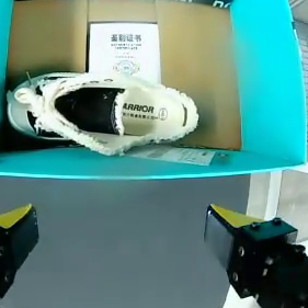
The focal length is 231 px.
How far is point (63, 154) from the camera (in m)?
0.278
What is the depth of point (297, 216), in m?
1.168
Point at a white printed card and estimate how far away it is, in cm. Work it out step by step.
Position in the image: (124, 50)
Edge pixels: (89, 52), (159, 52)
Size in the image = 159 - 89 = 70 px
Actual size: about 11.0 cm
Depth = focal length * actual size / size in the image = 231 * 11.0 / 70 = 36.3 cm
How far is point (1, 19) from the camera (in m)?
0.300
